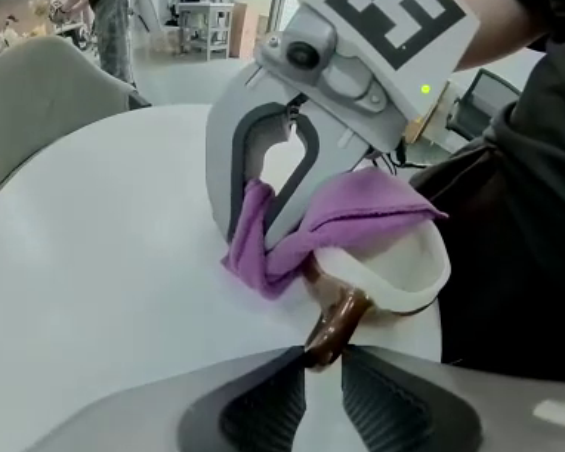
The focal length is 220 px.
Input: Is the surface at (x=326, y=115) in excess of 25 centimeters from the lens? Reply YES or NO.
Output: NO
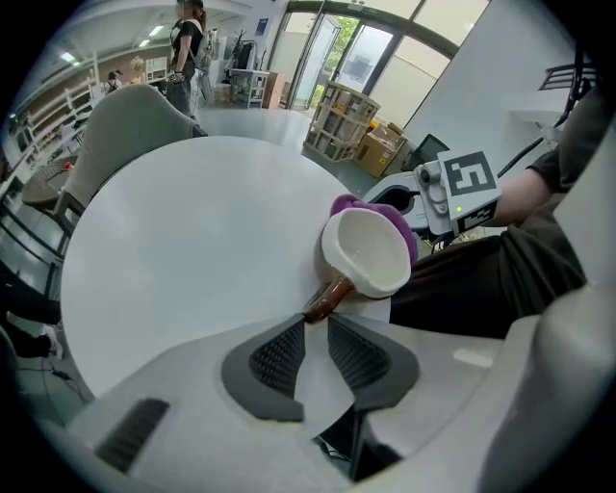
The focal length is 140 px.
Input: Is the brown handle at (x=327, y=297) in excess of 20 centimeters from the lens? Reply YES or NO.
Output: NO
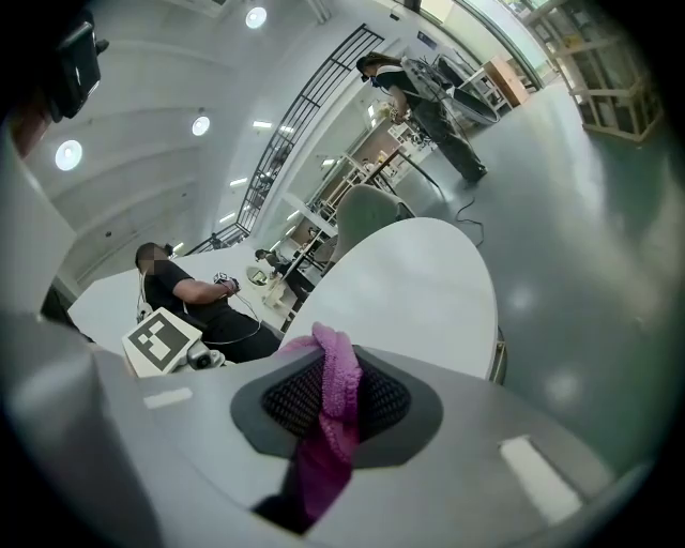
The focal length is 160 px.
Input: Is the purple cloth at (x=337, y=369) in excess of 5 centimeters from the lens? Reply YES or NO.
Output: YES
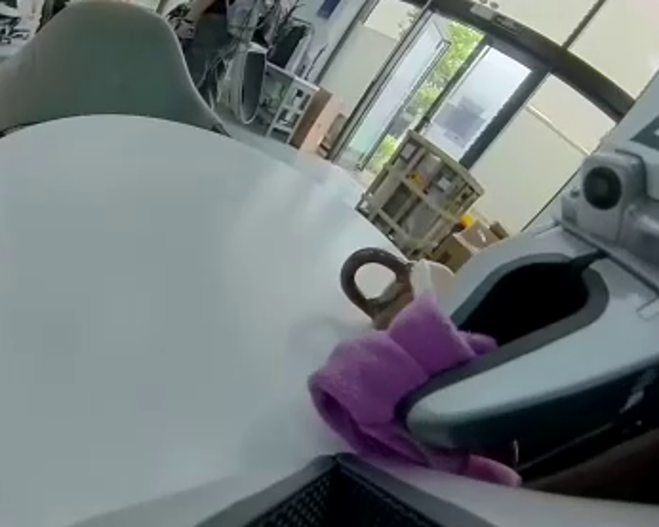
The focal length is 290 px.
Input: Is the cloth at (x=379, y=390) in excess of 20 centimeters from the lens? Reply YES or NO.
Output: NO
